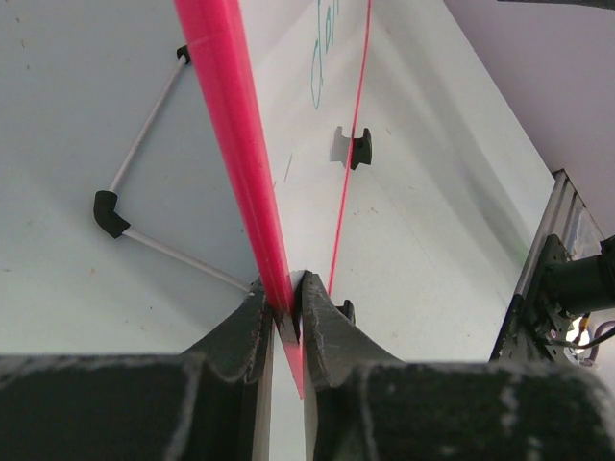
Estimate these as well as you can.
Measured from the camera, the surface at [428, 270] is 15.0 inches away.
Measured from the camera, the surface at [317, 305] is 4.3 inches away.
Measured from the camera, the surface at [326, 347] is 3.2 inches away.
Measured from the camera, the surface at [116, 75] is 9.7 inches away.
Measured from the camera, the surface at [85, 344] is 7.4 inches away.
